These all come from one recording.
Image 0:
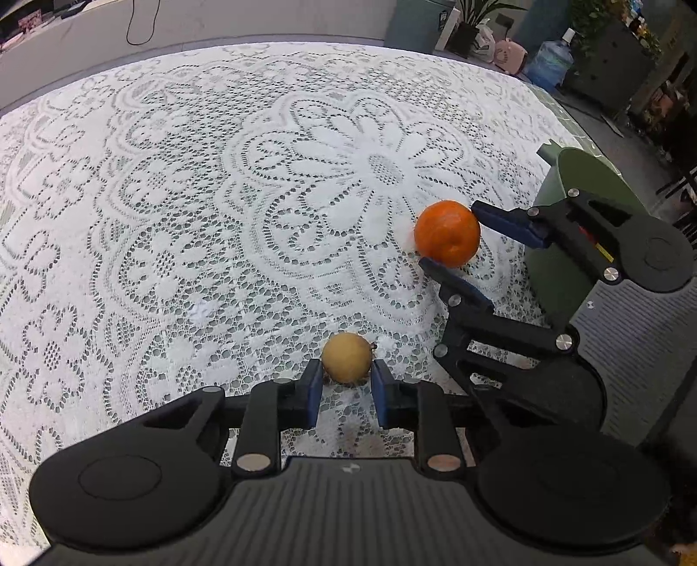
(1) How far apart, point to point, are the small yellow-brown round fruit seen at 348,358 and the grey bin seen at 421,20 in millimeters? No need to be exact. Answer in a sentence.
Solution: The distance separating the small yellow-brown round fruit seen at 348,358 and the grey bin seen at 421,20 is roughly 1602 mm.
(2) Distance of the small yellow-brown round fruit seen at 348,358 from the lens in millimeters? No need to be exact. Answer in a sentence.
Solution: The small yellow-brown round fruit seen at 348,358 appears at a camera distance of 151 mm.
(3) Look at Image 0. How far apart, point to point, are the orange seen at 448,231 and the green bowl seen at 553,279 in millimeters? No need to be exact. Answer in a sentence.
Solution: Measured in 3D, the distance from the orange seen at 448,231 to the green bowl seen at 553,279 is 84 mm.
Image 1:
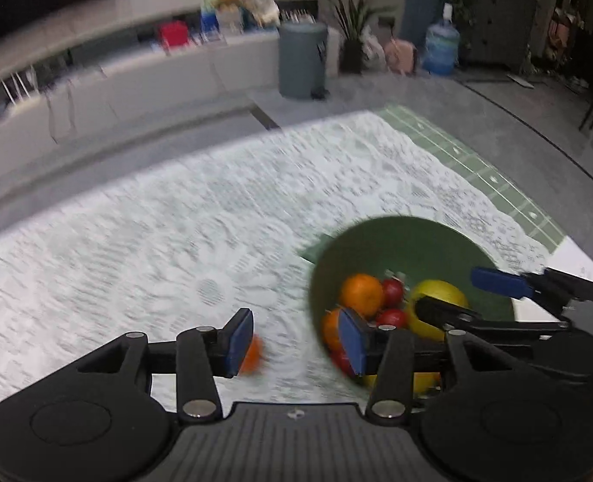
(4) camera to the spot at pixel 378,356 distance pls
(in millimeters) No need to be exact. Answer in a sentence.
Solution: The depth of the spot at pixel 378,356 is 102 mm.
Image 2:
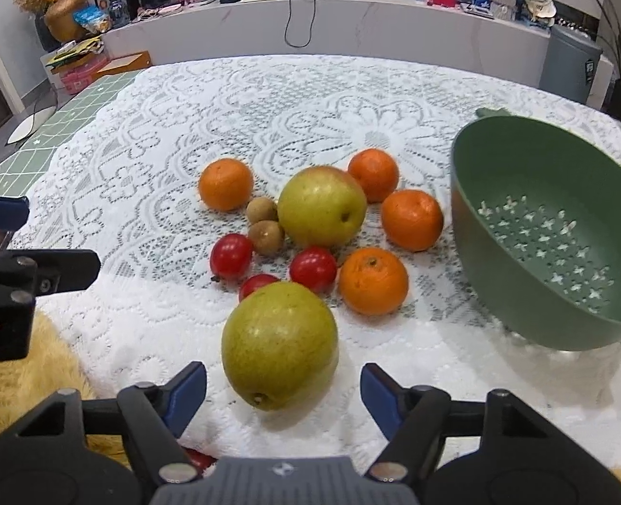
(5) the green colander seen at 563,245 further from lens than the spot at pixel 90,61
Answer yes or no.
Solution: No.
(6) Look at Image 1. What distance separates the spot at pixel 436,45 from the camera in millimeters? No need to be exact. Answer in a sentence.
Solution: The camera sees the spot at pixel 436,45 at a depth of 1906 mm.
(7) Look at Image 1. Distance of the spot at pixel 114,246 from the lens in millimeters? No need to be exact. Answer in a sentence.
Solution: The distance between the lens and the spot at pixel 114,246 is 383 mm.
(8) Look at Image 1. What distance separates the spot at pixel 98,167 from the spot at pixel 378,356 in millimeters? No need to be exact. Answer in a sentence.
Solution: Going straight from the spot at pixel 98,167 to the spot at pixel 378,356 covers 1450 mm.
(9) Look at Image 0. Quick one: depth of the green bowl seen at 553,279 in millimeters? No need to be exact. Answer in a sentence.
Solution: From the lens, the green bowl seen at 553,279 is about 189 mm away.
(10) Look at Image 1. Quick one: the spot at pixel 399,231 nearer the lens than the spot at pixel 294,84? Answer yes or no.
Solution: Yes.
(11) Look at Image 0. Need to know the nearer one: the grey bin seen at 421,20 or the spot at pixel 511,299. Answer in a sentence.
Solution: Out of the grey bin seen at 421,20 and the spot at pixel 511,299, closest to the camera is the spot at pixel 511,299.
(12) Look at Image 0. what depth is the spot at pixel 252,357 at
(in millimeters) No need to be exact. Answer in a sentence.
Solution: Along the camera's viewing axis, the spot at pixel 252,357 is 164 mm out.
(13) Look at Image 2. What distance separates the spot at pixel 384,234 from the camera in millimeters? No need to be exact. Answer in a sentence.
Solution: The camera sees the spot at pixel 384,234 at a depth of 281 mm.
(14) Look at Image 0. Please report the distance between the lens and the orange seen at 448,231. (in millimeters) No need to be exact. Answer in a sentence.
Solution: From the lens, the orange seen at 448,231 is about 184 mm away.
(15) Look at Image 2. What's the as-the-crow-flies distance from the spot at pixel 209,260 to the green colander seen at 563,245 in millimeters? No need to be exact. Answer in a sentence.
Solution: In the real scene, the spot at pixel 209,260 and the green colander seen at 563,245 are separated by 304 mm, point to point.
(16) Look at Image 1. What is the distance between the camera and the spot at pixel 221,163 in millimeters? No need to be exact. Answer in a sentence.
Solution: Measured from the camera, the spot at pixel 221,163 is 501 mm away.
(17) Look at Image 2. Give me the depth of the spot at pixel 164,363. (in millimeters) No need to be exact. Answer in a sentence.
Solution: The photo places the spot at pixel 164,363 at a depth of 219 mm.
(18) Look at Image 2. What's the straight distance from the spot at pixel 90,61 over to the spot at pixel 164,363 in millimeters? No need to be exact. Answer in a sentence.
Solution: The straight-line distance between the spot at pixel 90,61 and the spot at pixel 164,363 is 2222 mm.
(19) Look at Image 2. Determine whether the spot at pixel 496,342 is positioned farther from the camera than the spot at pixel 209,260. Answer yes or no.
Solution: No.
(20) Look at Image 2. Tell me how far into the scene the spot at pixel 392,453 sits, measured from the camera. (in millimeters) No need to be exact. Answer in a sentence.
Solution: Judging by eye, the spot at pixel 392,453 is 62 mm from the camera.
